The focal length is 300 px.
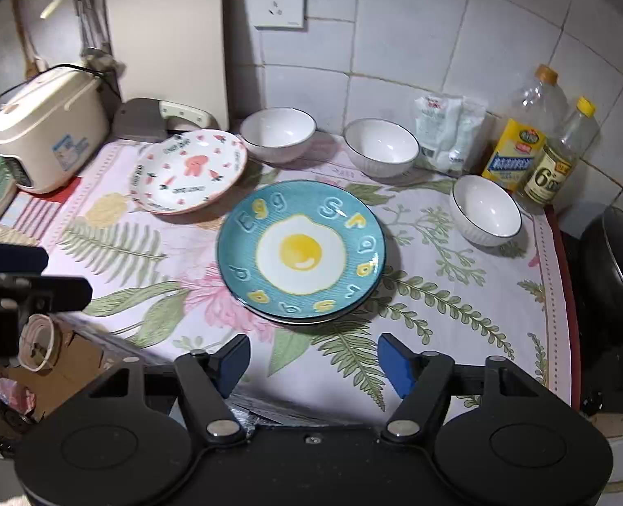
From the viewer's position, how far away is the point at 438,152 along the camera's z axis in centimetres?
44.7

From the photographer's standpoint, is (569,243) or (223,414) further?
(569,243)

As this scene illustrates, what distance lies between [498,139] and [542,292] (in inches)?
10.40

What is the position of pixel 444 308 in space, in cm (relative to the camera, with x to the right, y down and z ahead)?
(16.7, 6.8, 35.2)

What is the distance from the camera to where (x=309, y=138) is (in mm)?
437

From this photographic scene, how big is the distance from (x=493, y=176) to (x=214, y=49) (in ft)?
1.641

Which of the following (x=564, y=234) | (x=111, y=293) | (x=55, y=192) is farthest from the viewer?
(x=564, y=234)

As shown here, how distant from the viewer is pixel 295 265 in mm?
358

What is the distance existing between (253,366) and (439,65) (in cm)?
48.8

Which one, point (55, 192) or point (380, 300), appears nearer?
point (380, 300)

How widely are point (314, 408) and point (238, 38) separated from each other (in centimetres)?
55.2

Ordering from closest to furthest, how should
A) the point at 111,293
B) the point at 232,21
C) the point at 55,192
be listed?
the point at 111,293 < the point at 232,21 < the point at 55,192

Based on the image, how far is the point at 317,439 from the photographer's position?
5.4 cm

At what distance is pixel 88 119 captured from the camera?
0.454 metres

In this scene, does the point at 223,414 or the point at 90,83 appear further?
the point at 90,83

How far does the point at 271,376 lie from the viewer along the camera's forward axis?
0.305m

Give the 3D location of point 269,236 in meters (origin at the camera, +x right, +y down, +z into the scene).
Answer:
(-0.052, -0.021, 0.381)

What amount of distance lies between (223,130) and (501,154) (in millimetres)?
479

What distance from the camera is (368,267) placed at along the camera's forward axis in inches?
13.58

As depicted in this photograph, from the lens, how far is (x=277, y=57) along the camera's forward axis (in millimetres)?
432

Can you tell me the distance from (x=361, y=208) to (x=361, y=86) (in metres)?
0.227

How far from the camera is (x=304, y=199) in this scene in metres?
0.405

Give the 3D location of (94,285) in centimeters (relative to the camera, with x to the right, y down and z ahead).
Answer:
(-31.1, 4.2, 35.5)
